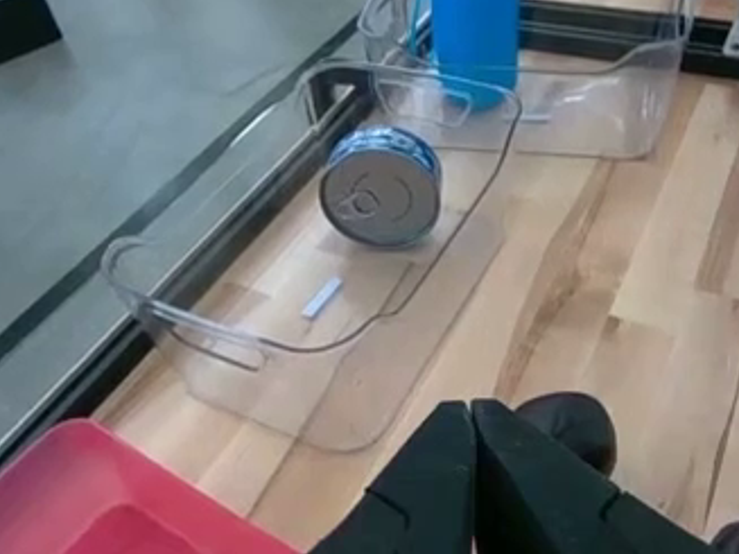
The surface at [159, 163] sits 225.5 cm from the camera.
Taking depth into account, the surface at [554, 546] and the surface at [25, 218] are 231.1 cm apart.
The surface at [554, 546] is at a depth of 6.4 cm.
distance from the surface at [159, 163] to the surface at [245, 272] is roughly 181.9 cm
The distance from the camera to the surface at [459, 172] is 60.7 cm.
